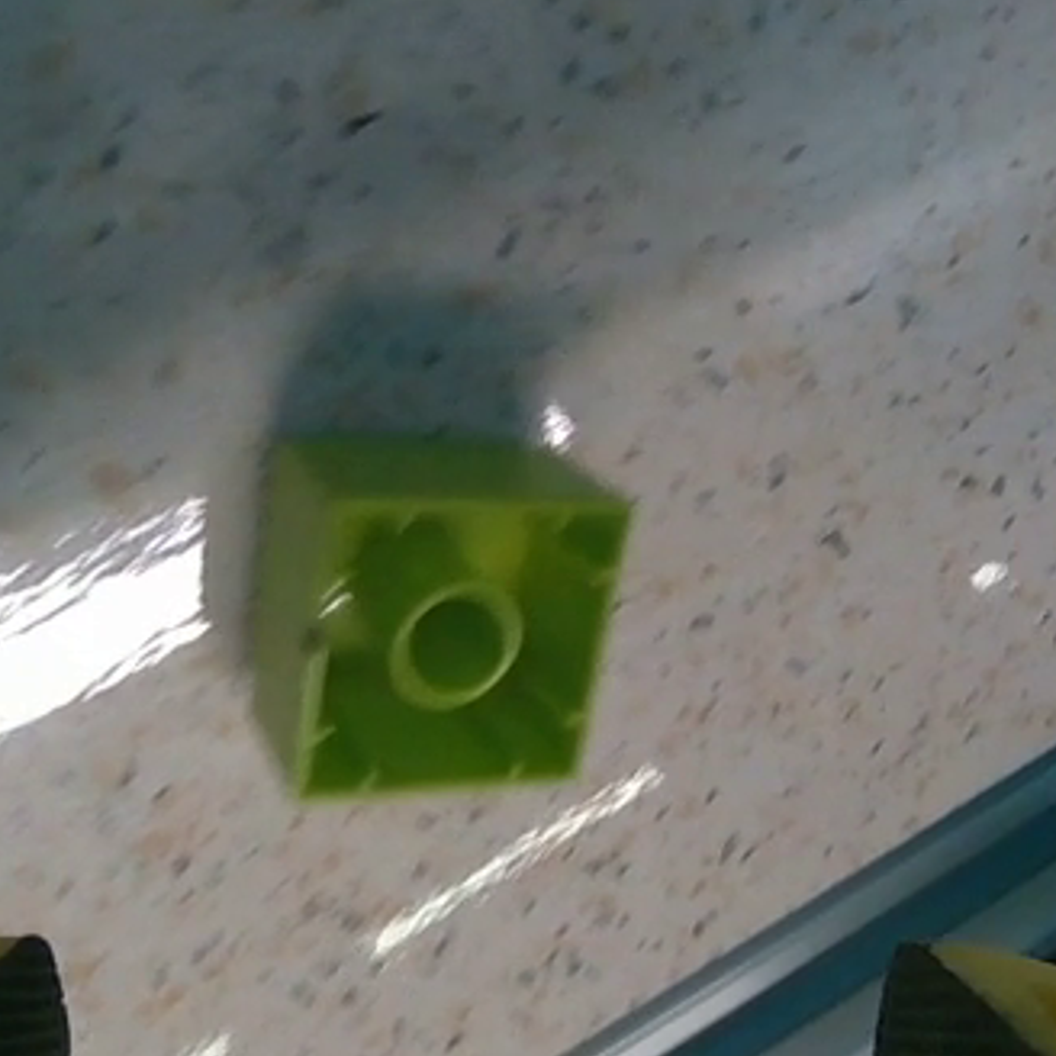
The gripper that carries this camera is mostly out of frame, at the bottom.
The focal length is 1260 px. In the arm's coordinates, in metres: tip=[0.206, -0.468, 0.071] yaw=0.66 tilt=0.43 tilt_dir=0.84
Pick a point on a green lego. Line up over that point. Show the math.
Green lego: at (439, 613)
Spot straight below the gripper: (327, 775)
Error right in the image ~ 0.013 m
Error up in the image ~ 0.012 m
Image right, in the arm's axes = (cos(yaw), sin(yaw)) = (cos(0.66), sin(0.66)) = (0.790, 0.613)
Image up, in the arm's axes = (-sin(yaw), cos(yaw)) = (-0.613, 0.790)
Move = error right * image right + error up * image up = 0.013 * (0.790, 0.613) + 0.012 * (-0.613, 0.790) = (0.003, 0.017) m
New position = tip + move = (0.206, -0.468) + (0.003, 0.017) = (0.209, -0.451) m
Length of the move = sqrt(0.003**2 + 0.017**2) = 0.017 m
Already lined up (within 0.02 m)? 0.017 < 0.02, so yes
